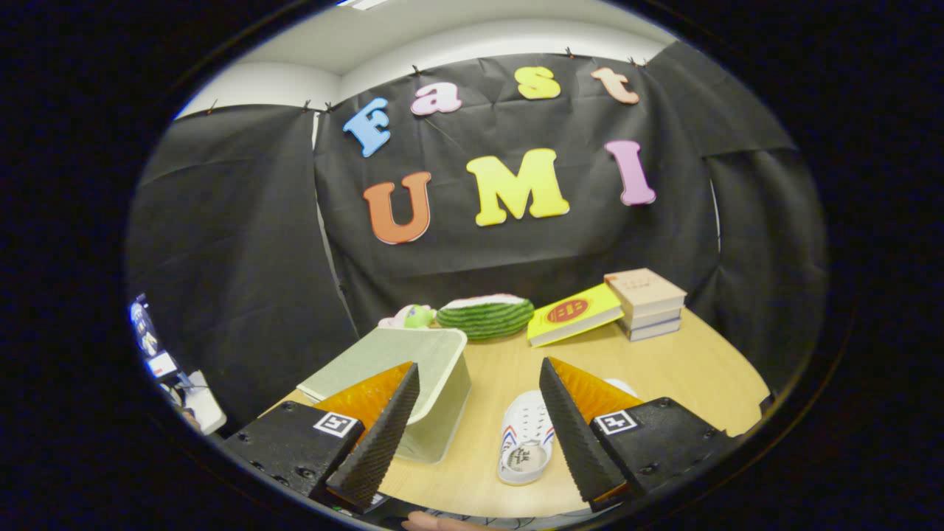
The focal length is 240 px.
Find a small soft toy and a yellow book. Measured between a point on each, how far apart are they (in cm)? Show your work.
Small soft toy: at (490, 316), depth ≈ 66.0 cm
Yellow book: at (591, 308), depth ≈ 59.7 cm
Difference across the image ≈ 28.2 cm
Depth difference = 66.0 - 59.7 = 6.3 cm
Total distance = sqrt(difference across the image^2 + depth difference^2) = sqrt(28.2^2 + 6.3^2) = 28.9 cm
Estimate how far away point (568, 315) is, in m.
0.631
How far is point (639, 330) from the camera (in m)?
0.502
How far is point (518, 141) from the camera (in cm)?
81.9
